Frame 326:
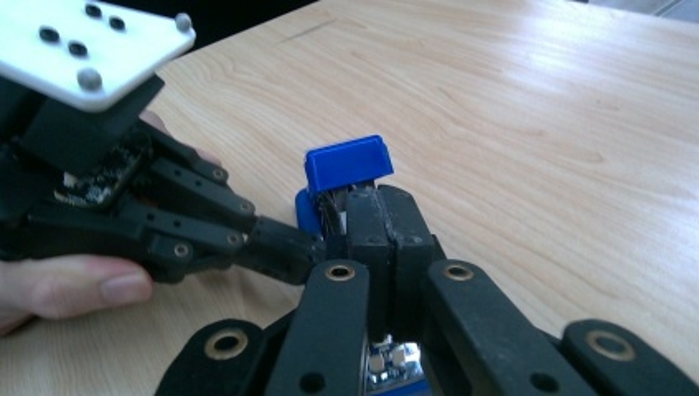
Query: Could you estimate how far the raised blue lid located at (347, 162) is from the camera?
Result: 13.1 centimetres
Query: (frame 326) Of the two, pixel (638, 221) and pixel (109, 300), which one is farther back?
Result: Pixel (638, 221)
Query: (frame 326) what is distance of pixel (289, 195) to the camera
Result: 24.7 centimetres
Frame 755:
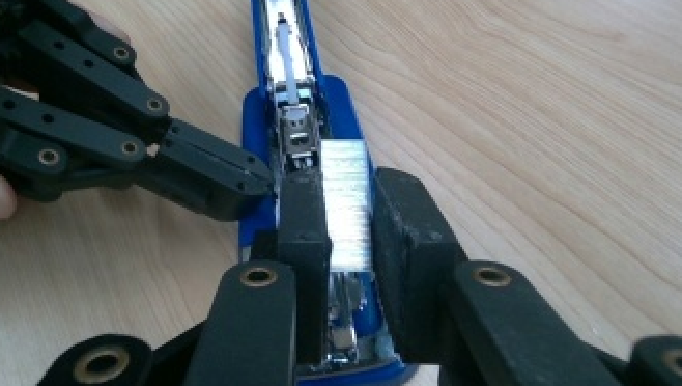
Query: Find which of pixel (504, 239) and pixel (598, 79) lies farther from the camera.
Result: Pixel (598, 79)
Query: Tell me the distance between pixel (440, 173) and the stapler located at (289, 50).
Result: 8.0 centimetres
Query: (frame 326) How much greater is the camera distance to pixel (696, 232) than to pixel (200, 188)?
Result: 3.4 centimetres
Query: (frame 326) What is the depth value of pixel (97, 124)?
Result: 11.4 centimetres
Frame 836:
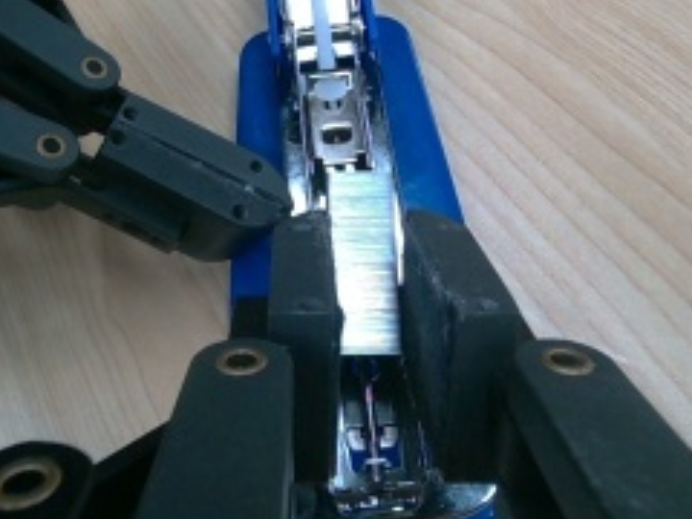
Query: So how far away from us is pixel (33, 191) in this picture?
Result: 11.1 centimetres
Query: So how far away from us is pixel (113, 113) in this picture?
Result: 12.1 centimetres
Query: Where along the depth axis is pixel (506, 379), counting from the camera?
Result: 7.2 centimetres
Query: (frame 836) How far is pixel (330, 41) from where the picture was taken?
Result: 14.4 centimetres
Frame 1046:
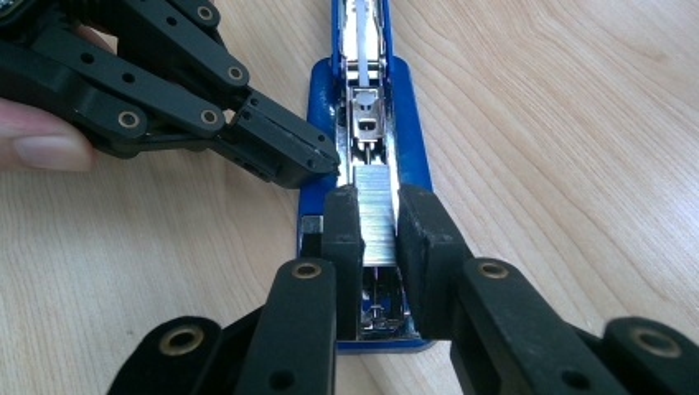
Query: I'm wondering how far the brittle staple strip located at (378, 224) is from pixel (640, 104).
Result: 17.1 centimetres
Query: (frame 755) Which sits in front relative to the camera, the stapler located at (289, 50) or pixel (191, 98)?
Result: The stapler located at (289, 50)
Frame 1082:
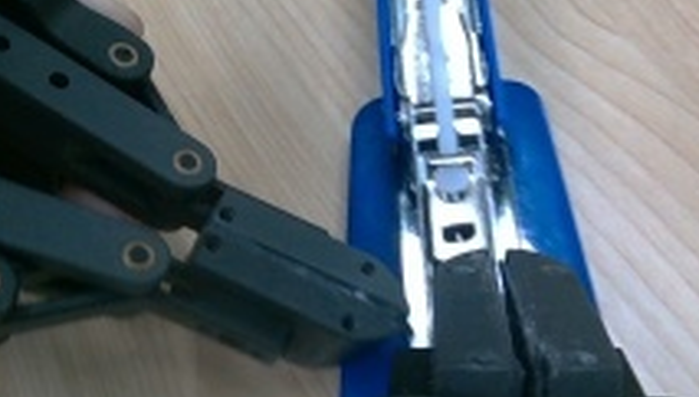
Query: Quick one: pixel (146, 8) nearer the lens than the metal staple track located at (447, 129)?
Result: No
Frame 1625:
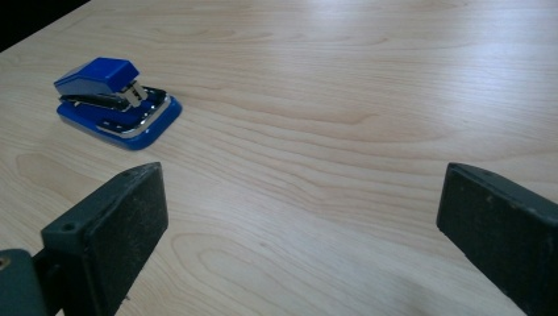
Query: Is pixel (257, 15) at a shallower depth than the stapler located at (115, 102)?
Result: No
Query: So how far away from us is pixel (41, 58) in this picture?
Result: 40.9 centimetres
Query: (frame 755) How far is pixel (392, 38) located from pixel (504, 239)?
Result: 12.2 centimetres
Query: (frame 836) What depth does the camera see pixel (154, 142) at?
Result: 11.7 centimetres
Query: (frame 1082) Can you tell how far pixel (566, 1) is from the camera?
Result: 20.4 centimetres
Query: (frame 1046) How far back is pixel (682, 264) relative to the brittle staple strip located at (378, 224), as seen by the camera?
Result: 5.4 centimetres
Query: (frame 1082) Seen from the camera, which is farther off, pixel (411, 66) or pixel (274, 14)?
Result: Pixel (274, 14)
